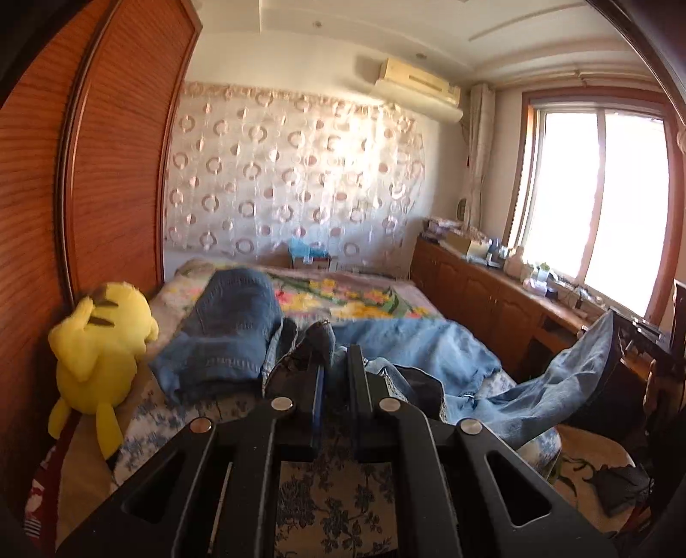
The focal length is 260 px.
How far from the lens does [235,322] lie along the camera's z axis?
356 mm

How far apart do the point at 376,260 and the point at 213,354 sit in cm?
207.3

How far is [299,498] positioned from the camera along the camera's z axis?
19.6 centimetres

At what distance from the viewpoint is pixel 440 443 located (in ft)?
0.204

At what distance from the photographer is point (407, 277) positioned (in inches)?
94.33

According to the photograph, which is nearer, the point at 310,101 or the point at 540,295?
the point at 540,295

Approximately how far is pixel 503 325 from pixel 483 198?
1258 millimetres

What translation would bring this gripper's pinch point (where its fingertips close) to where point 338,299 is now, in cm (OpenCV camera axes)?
(0.9, 1.2, 110.9)

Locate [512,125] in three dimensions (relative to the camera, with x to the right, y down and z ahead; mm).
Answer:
(1514, -1411, 1569)

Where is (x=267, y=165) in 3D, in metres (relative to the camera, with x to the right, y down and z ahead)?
(-0.513, -0.917, 1.760)

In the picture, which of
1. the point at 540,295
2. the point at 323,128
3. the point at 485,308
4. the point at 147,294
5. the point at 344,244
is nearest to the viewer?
the point at 147,294

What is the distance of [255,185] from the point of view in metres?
1.793

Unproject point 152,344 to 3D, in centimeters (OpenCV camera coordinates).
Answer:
(-50.7, 15.3, 58.8)

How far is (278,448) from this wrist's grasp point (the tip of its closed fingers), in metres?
0.071

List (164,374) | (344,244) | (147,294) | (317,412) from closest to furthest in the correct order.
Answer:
(317,412), (164,374), (147,294), (344,244)

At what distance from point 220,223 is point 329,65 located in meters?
1.564

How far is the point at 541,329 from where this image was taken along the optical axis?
108.3cm

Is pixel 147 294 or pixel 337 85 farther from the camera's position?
pixel 337 85

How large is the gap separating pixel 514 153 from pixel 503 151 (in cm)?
13.0

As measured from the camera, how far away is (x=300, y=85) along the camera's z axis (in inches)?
62.20

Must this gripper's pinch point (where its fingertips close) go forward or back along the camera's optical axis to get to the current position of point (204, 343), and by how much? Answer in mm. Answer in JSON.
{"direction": "forward", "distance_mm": 161}

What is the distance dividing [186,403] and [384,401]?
289 millimetres

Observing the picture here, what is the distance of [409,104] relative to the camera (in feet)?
5.724

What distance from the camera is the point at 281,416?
0.228 ft

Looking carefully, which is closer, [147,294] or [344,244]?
[147,294]

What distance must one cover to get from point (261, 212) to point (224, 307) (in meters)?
1.665

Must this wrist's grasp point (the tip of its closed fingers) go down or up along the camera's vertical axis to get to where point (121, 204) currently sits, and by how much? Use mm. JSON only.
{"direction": "up", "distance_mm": 317}
